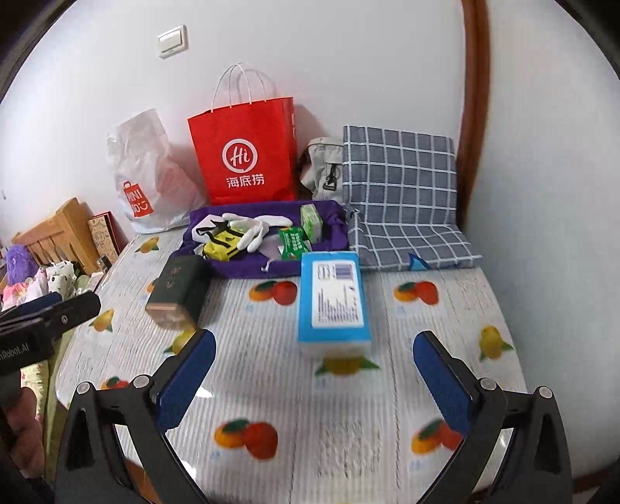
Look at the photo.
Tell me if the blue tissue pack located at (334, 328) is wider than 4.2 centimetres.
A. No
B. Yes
B
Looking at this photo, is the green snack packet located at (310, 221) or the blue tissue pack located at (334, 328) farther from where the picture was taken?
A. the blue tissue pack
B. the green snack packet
B
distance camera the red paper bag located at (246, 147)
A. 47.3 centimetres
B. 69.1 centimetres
A
